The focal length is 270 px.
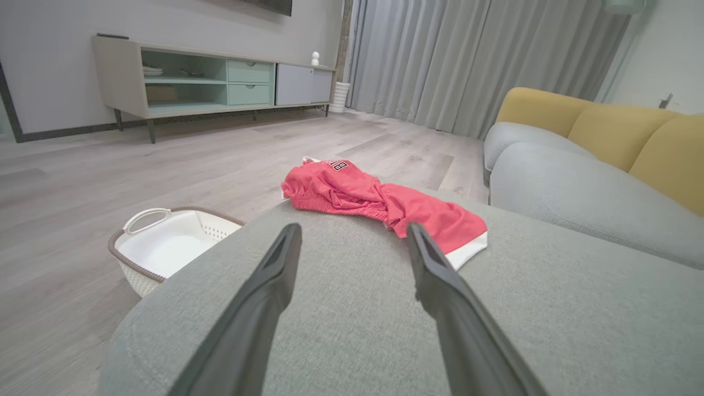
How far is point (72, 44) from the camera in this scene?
1247 mm

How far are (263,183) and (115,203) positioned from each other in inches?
21.53

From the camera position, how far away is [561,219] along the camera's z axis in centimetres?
60.9

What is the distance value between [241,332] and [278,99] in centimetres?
238.2

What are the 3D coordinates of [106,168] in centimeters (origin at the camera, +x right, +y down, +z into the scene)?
(-107.1, -18.1, 113.9)

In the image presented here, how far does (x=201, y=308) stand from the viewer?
216 millimetres

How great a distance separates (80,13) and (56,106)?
479 mm

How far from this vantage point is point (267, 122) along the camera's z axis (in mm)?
2327

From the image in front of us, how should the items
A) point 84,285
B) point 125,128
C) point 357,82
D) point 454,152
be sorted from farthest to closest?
1. point 357,82
2. point 454,152
3. point 125,128
4. point 84,285

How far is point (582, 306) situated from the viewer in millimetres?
260

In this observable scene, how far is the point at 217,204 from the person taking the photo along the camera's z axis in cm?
104.3

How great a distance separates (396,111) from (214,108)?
2.610 metres

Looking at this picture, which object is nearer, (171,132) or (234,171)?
(234,171)

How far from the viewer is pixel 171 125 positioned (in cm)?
181.0

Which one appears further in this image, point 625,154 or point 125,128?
point 125,128

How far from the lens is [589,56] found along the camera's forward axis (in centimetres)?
270.9

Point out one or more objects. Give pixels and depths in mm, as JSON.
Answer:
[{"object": "low cabinet", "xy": [214, 82], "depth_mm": 1703}]

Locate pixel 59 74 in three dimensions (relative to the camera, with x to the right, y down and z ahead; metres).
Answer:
(-1.450, -0.675, 1.246)
